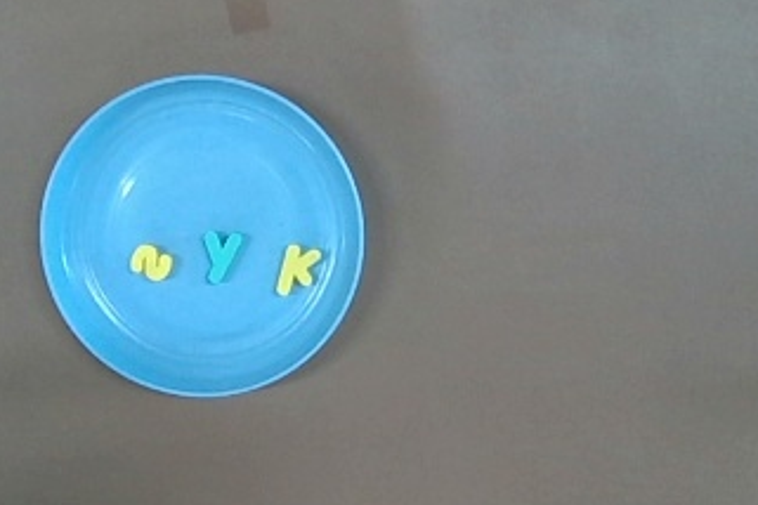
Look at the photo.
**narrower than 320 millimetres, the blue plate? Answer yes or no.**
Yes

